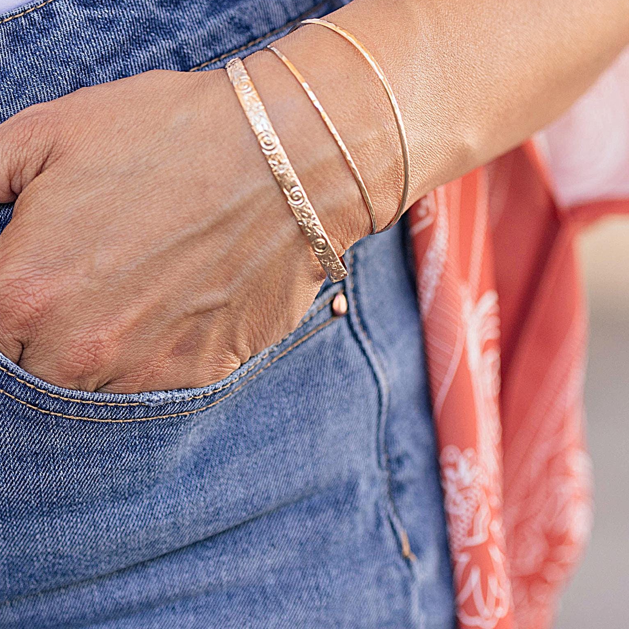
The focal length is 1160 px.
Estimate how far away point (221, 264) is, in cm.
29.7
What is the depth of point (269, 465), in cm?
33.2
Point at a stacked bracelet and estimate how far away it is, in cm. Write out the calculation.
Position in the image: (284, 171)
Opposite edges: (229, 61), (337, 280)
Apparent size = √((337 - 229)² + (280 - 61)²) = 244 px
Physical size ≈ 6.1 cm
Depth = focal length · physical size / apparent size = 1160 · 6.1 / 244 = 29.0 cm
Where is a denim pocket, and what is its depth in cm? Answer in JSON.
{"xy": [74, 399], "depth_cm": 29.5}
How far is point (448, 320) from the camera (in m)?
0.38
